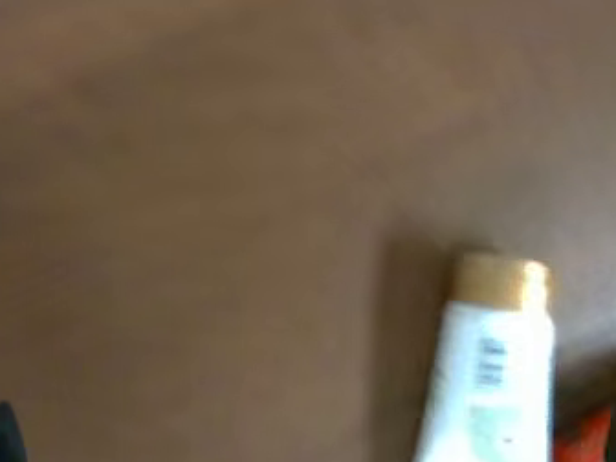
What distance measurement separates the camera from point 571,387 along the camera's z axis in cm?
33.5

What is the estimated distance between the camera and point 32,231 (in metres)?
0.312

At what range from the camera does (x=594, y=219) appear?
1.126 feet

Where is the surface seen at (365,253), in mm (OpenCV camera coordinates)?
(32, 12, 329)

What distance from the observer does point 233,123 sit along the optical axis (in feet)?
1.069

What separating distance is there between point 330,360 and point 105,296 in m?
0.124

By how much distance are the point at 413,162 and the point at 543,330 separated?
0.373 ft

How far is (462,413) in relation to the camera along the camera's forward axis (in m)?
0.295

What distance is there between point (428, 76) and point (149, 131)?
15.9cm

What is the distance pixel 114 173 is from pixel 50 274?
0.062 meters

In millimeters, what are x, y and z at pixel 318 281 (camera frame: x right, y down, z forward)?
(6, 27, 325)

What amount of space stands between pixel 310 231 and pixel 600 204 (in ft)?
0.562

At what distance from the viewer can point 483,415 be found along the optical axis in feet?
0.952

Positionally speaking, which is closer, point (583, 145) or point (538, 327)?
point (538, 327)

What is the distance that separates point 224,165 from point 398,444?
0.178 meters

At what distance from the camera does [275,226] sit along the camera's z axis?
32.5 cm

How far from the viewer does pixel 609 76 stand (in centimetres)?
35.0

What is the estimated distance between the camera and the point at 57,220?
31.4 cm

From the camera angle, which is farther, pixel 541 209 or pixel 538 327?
pixel 541 209

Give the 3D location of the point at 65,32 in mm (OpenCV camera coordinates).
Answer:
(-131, -107, 320)
